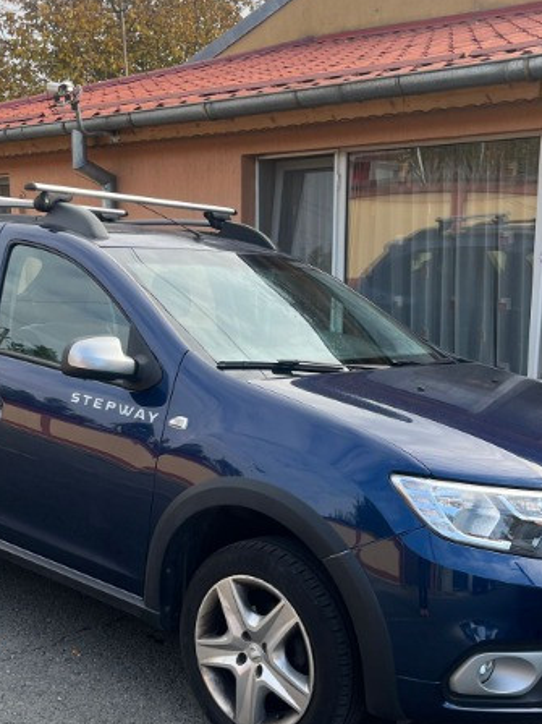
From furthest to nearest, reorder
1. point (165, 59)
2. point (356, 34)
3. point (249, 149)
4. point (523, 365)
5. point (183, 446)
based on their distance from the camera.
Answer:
1. point (165, 59)
2. point (356, 34)
3. point (249, 149)
4. point (523, 365)
5. point (183, 446)

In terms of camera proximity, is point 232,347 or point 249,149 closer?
point 232,347

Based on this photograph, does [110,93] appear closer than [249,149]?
No

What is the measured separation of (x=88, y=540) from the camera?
3.30m

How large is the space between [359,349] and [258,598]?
3.90 ft

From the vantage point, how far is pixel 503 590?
2.48m

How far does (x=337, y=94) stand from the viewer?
6196mm

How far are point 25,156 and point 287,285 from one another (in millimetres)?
6215

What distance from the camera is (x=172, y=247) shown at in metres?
3.81

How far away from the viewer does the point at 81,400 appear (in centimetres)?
331

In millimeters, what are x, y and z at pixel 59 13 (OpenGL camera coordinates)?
(-5779, 9454, -25210)

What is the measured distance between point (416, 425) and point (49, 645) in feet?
6.16

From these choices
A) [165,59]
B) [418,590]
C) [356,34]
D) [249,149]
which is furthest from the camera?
[165,59]

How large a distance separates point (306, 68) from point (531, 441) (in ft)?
17.9

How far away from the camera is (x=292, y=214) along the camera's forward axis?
755 cm

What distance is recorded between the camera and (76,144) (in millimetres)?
8087

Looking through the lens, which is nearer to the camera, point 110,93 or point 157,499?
point 157,499

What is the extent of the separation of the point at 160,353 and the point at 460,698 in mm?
1462

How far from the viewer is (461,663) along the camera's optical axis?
8.27 ft

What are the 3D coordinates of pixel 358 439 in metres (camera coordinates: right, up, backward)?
(0.26, -0.23, -2.70)

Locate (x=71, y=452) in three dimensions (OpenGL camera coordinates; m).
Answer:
(-0.72, -0.33, -3.31)

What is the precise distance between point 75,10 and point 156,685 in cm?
2487

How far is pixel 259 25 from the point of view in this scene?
35.0 feet
